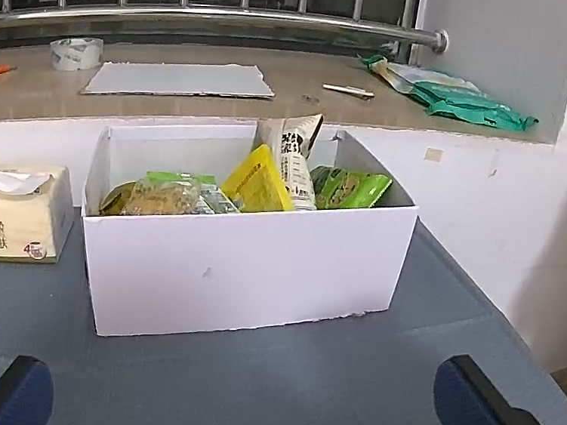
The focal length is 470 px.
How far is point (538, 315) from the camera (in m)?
0.922
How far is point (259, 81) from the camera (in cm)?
70.3
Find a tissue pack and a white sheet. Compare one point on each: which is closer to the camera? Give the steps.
Tissue pack: at (3, 215), depth ≈ 41.6 cm
White sheet: at (180, 79), depth ≈ 68.5 cm
Comparison: 41.6 < 68.5
Closer: tissue pack
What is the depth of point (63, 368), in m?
0.341
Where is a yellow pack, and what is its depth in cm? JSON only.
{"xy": [257, 180], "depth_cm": 44.2}
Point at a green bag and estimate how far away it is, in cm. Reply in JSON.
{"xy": [460, 98], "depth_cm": 68.5}
